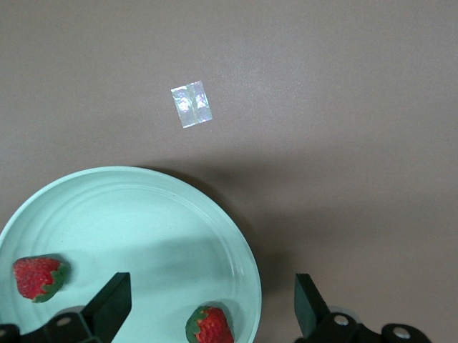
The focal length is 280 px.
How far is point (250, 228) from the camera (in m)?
0.223
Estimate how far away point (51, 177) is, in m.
0.217
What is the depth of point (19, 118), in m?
0.210
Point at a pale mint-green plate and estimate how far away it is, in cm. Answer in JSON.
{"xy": [139, 221], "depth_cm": 21.7}
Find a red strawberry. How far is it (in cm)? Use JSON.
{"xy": [207, 326], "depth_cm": 20.5}
